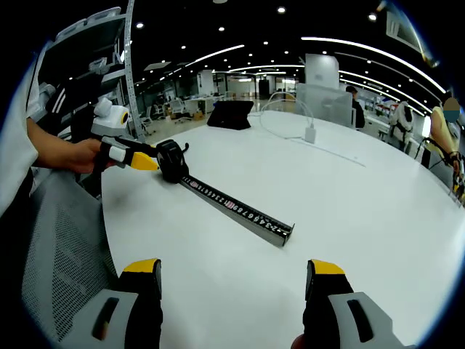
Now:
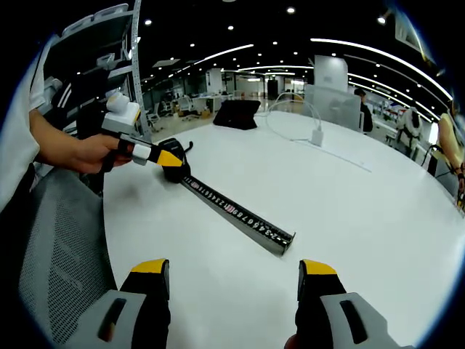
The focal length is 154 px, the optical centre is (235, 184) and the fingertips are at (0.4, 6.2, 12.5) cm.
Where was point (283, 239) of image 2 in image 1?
[283, 230]
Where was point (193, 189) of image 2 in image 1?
[192, 188]
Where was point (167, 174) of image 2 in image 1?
[165, 174]
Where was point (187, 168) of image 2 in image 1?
[186, 168]
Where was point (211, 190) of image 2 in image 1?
[210, 188]
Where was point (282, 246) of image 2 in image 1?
[282, 237]
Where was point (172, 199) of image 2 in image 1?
[171, 198]
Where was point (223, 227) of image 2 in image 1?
[223, 223]
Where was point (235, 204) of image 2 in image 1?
[234, 200]
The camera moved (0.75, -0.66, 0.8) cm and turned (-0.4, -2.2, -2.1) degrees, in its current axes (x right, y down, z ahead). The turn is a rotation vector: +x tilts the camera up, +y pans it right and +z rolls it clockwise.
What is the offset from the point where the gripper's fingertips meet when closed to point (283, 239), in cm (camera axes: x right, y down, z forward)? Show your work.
Match in image 1: (283, 230)
Lens distortion: small
Corrected for the turn = (283, 230) rotated by (0.4, 2.2, 2.1) degrees = (288, 231)
Parallax in y = 231 - 239 = -8 px, too small to triangulate
Depth by eye ≈ 17.3 cm
Right of the camera ≈ 5.9 cm
Down from the camera ≈ 6.7 cm
From the fingertips = (right, down, depth) - fingertips = (5.9, 6.7, 17.3) - (0.4, 6.2, 12.5) = (5.5, 0.5, 4.8) cm
Between the fingers? no
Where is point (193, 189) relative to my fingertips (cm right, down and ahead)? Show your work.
Match in image 1: (192, 188)
Lens distortion: small
Corrected for the turn = (192, 188) rotated by (0.4, 2.2, 2.1) degrees = (198, 185)
Parallax in x = 198 - 193 = 5 px, too small to triangulate
Depth by eye ≈ 28.0 cm
Right of the camera = (x - centre x) * depth / focal length = (193 - 235) * 28.0 / 154 = -7.6 cm
Down from the camera = (y - centre y) * depth / focal length = (189 - 184) * 28.0 / 154 = 0.9 cm
From the fingertips = (right, down, depth) - fingertips = (-7.6, 0.9, 28.0) - (0.4, 6.2, 12.5) = (-8.0, -5.3, 15.5) cm
Between the fingers? no
